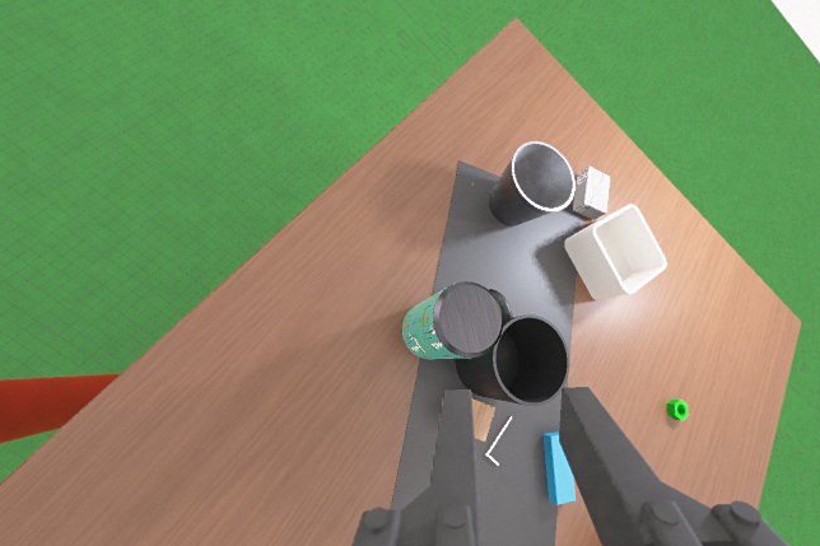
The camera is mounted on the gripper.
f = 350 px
- Would a move to the left bring the gripper in line with the block @ <558, 471>?
- nope
- How far is the hex key @ <494, 442> from my fingertips? (in millimetres)
- 322 mm
- how far is the cup @ <535, 181> off the gripper centerline, left or right? (in millimetres)
- 85 mm right
- Determine how far the end effector tips are from the mug @ <520, 362>. (in millimetres)
- 329 mm
- In the image from the wrist camera, what shift lines the gripper up on pixel <149, 472>? (in millimetres)
- 280 mm left; 156 mm down
